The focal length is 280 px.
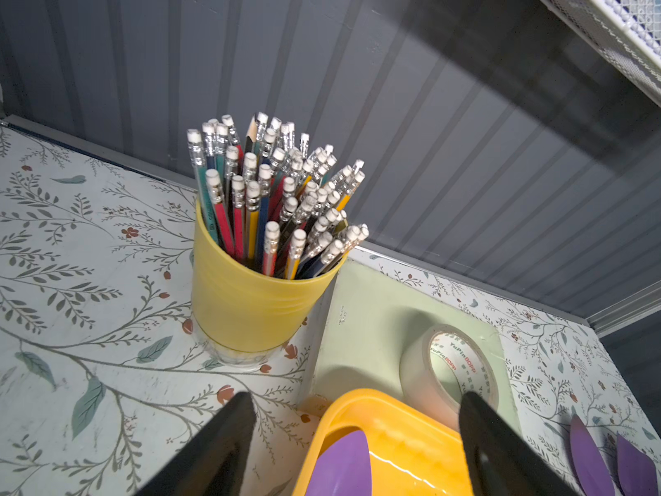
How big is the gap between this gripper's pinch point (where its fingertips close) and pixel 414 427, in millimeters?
177

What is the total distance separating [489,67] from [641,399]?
75.0 cm

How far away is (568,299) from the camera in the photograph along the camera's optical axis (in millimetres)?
610

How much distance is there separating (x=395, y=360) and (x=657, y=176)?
0.49m

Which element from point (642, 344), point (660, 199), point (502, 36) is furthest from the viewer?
point (642, 344)

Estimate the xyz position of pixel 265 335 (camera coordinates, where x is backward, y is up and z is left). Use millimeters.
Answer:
(-237, -68, 52)

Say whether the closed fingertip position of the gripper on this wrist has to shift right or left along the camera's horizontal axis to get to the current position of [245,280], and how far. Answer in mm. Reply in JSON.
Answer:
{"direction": "left", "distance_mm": 61}

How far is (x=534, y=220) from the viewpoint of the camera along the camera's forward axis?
46.2cm

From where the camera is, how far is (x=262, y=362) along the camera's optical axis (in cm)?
29.7

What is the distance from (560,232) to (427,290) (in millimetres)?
272

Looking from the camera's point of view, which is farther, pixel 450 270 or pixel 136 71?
pixel 450 270

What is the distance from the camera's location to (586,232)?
0.47 m

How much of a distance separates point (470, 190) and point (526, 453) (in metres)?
0.43

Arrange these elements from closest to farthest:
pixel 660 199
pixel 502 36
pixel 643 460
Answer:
pixel 502 36, pixel 643 460, pixel 660 199

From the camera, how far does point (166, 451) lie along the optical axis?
0.23m

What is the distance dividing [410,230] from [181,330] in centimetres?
37.5

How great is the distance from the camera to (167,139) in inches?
16.10

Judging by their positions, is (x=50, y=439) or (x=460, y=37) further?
(x=460, y=37)

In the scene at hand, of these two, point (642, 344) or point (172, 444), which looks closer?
point (172, 444)

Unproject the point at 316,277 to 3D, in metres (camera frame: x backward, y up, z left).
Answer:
(-0.192, -0.019, 0.008)

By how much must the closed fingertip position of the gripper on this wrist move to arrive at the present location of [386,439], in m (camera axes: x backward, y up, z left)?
(-0.158, -0.116, -0.044)

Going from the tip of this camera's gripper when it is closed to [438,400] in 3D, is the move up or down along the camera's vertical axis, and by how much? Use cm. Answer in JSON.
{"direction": "down", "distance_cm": 8.7}

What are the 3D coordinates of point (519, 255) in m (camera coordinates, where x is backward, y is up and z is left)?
(-0.521, -0.014, -0.376)

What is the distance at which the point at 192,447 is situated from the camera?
0.07 m

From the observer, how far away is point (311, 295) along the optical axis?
0.21 metres

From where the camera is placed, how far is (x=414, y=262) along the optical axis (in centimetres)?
51.4

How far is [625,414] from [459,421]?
67.6 centimetres
